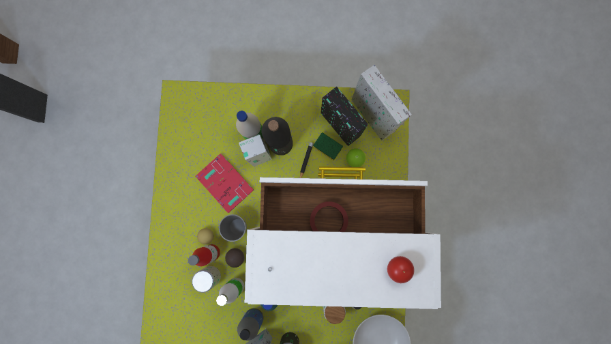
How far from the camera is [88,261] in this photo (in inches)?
80.89

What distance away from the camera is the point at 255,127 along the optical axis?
4.159ft

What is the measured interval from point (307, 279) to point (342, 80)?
1426 mm

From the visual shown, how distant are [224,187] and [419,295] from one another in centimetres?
79.4

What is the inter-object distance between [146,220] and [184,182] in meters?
0.76

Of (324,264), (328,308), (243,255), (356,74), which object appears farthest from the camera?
(356,74)

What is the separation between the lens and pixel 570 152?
2082 mm

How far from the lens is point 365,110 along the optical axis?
4.604ft

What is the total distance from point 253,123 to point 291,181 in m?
0.35

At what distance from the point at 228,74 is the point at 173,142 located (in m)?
0.80

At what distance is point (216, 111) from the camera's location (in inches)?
58.35

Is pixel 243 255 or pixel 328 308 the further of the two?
pixel 243 255

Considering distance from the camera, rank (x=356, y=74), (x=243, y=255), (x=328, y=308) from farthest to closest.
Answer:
(x=356, y=74)
(x=243, y=255)
(x=328, y=308)

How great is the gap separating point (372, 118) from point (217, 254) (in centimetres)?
71.9

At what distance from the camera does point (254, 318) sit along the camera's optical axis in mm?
1288

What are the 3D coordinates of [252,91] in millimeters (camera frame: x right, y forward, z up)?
(-198, 1488, 300)

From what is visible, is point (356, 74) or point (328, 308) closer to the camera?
point (328, 308)

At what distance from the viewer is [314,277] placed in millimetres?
934

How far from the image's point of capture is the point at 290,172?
1.46 meters

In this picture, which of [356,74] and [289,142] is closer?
[289,142]

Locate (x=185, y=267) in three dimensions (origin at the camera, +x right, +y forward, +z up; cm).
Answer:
(-43.1, 142.5, -34.3)

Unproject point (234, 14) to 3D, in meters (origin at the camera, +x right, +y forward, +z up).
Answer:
(-0.391, 2.182, 0.863)

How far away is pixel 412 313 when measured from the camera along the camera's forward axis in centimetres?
200.9
